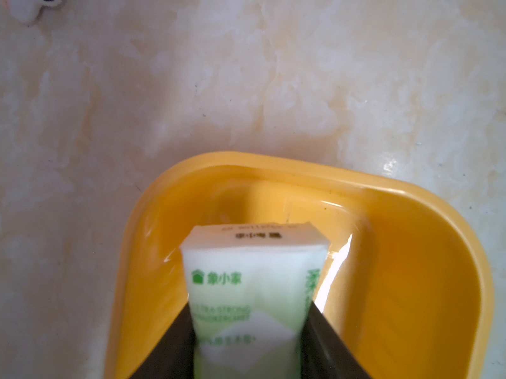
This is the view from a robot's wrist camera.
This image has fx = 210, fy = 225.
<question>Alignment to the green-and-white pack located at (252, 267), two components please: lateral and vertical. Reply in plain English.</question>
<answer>Approximately 0.1 cm to the right and 4.0 cm up.</answer>
